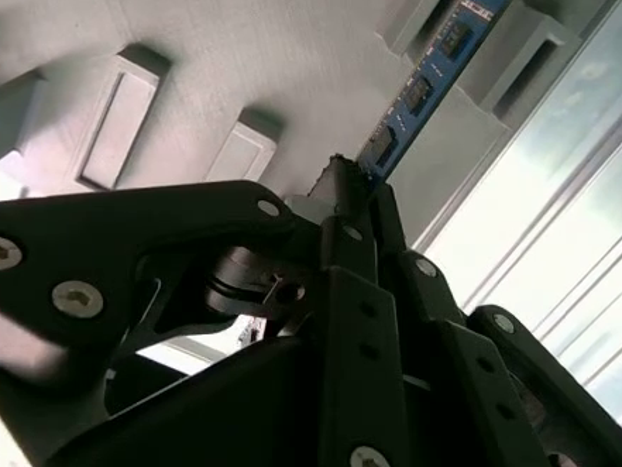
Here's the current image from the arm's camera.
- What depth would a depth sensor at the camera report for the point at <521, 186> in centimetres? Format: JSON
- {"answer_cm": 23.1}
- What depth would a depth sensor at the camera report for the point at <161, 347> in centimetres? Format: JSON
- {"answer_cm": 28.0}
- What depth would a depth sensor at the camera report for the point at <332, 41> in centimetres? Format: JSON
- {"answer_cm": 20.0}
- What depth would a depth sensor at the camera report for the point at <195, 464> in centimetres? Format: JSON
- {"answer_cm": 6.4}
- What depth would a depth sensor at the camera report for the point at <497, 337> in centimetres? Format: JSON
- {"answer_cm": 11.8}
